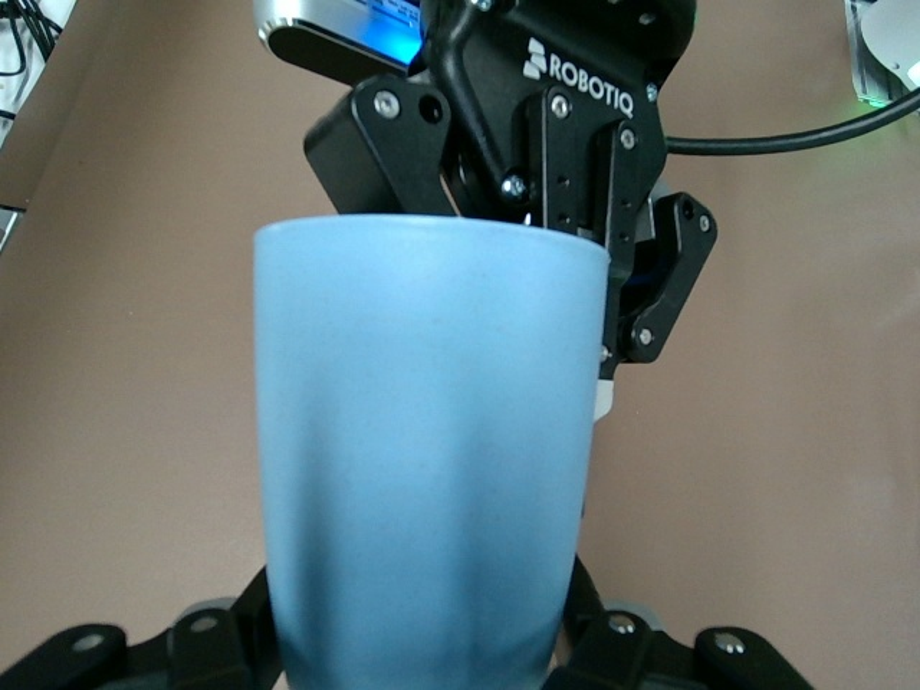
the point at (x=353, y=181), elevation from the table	37.8 cm
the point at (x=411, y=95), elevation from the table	39.0 cm
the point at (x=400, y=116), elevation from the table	39.0 cm
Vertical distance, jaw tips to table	32.0 cm
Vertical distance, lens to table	49.5 cm
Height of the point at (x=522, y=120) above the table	37.7 cm
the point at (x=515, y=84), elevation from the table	37.9 cm
